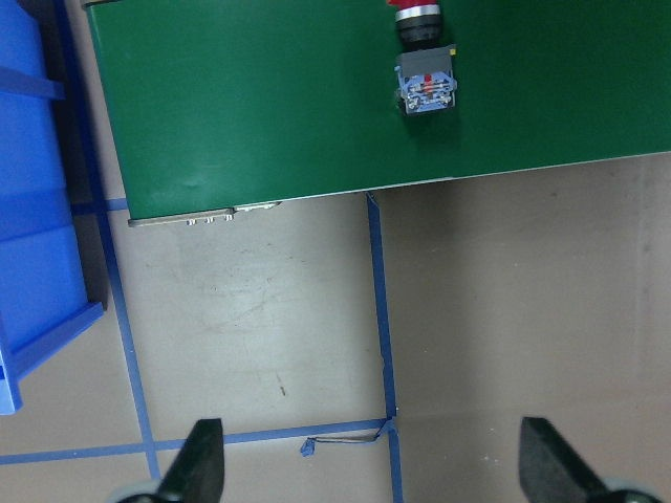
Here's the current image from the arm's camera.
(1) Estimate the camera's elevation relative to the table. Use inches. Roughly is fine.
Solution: ~17 inches
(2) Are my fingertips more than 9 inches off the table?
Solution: yep
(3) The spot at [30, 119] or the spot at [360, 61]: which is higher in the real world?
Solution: the spot at [360, 61]
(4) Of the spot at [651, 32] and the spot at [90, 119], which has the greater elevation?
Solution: the spot at [651, 32]
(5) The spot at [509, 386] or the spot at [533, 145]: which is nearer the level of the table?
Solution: the spot at [509, 386]
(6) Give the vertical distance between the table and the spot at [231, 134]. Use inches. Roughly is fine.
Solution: ~3 inches
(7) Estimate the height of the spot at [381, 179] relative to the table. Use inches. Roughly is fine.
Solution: ~3 inches
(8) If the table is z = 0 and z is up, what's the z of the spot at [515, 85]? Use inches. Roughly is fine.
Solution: ~3 inches
